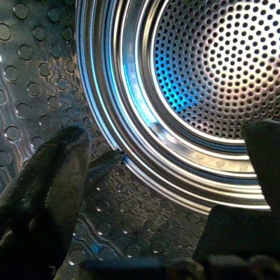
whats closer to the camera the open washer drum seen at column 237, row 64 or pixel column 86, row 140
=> Pixel column 86, row 140 is closest.
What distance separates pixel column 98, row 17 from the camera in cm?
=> 42.3 centimeters.
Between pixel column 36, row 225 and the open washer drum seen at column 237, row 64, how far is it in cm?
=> Roughly 45.1 centimeters.
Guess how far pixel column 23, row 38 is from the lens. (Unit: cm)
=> Around 35.4 centimeters.
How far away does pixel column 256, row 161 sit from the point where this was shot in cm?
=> It's 9.4 centimeters away.
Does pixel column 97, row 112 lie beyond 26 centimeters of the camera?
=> Yes.
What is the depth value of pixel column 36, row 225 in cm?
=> It's about 6.2 centimeters away.
